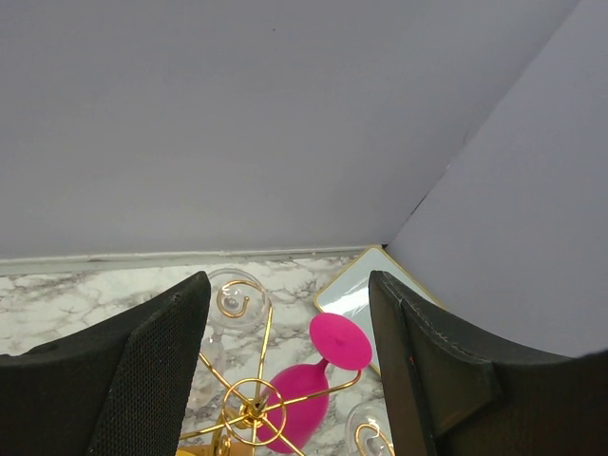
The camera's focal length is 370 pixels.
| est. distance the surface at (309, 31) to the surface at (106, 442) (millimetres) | 613 |
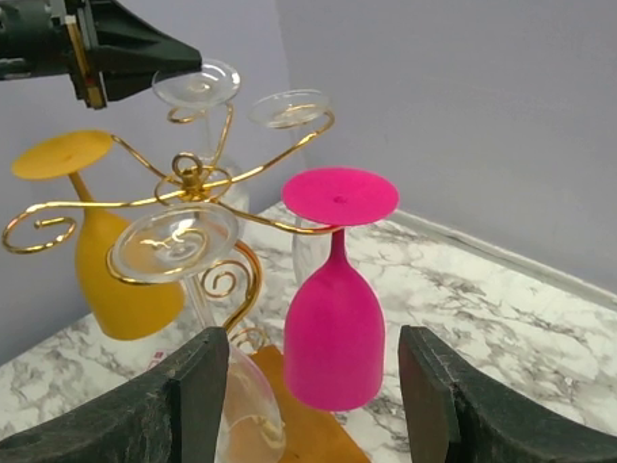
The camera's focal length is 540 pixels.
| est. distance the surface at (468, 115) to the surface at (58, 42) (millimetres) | 526 |
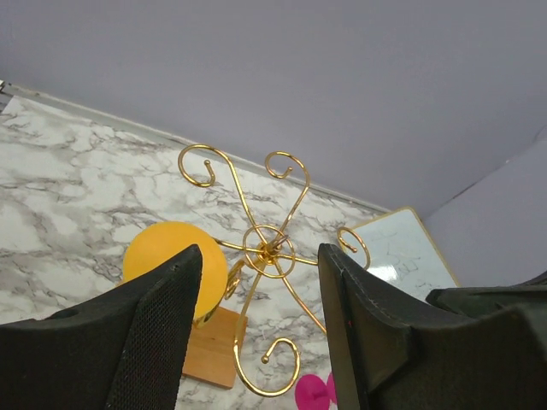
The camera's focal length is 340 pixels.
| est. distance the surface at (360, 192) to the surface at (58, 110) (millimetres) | 782 |
